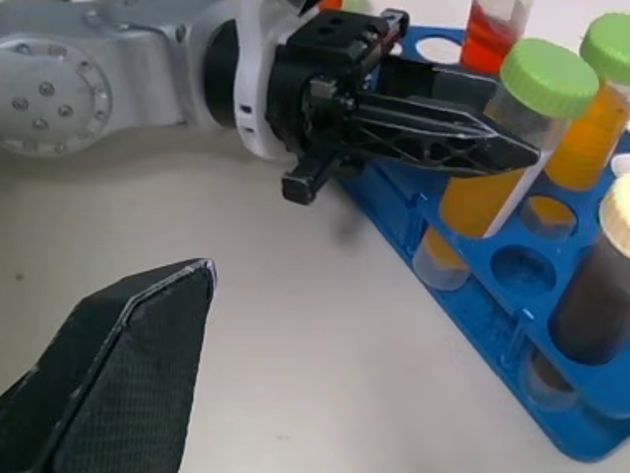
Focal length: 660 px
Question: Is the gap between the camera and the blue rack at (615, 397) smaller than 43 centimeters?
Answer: yes

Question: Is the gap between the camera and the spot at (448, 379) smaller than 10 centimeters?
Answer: no

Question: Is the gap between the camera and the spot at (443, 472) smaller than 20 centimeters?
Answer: no

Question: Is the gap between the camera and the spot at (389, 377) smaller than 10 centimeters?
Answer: no

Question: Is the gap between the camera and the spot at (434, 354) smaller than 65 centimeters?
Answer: yes

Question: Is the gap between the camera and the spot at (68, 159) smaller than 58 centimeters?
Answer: yes

